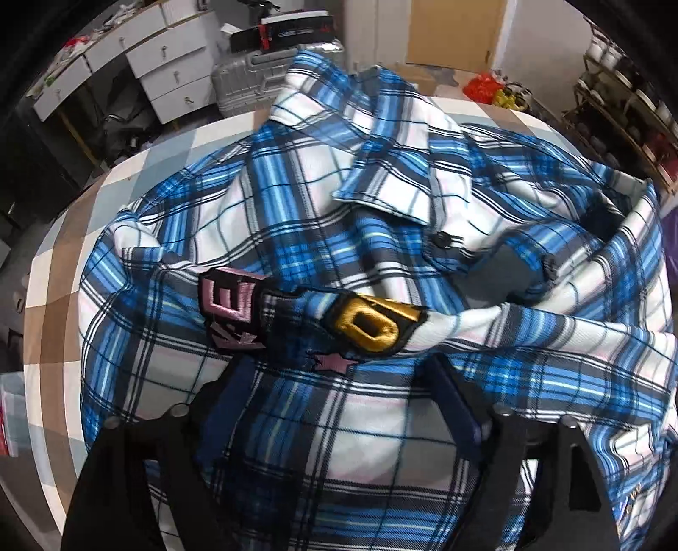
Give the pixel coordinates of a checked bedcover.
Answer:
[64,297]

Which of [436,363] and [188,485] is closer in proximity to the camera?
[188,485]

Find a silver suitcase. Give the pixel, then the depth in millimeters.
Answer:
[254, 76], 686 millimeters

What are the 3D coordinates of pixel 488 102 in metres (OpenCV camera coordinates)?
(0.809, -1.022, 0.976)

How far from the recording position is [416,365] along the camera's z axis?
0.113 meters

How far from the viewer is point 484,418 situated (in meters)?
0.066

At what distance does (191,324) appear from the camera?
126mm

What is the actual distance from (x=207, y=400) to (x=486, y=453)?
3.57 inches

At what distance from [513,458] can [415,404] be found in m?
0.060

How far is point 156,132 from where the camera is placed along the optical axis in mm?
945

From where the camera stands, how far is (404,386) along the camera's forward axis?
0.109 meters

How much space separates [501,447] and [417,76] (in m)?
1.242

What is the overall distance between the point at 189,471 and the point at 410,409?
0.090 metres

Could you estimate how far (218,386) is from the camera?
84 millimetres

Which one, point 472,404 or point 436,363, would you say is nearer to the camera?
point 472,404

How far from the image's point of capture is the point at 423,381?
0.109m

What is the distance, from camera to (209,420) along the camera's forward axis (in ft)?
0.221

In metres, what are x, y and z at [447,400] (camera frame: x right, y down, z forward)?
(0.040, 0.041, 0.086)

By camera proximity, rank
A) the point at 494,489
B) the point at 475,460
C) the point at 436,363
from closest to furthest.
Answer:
the point at 494,489
the point at 475,460
the point at 436,363
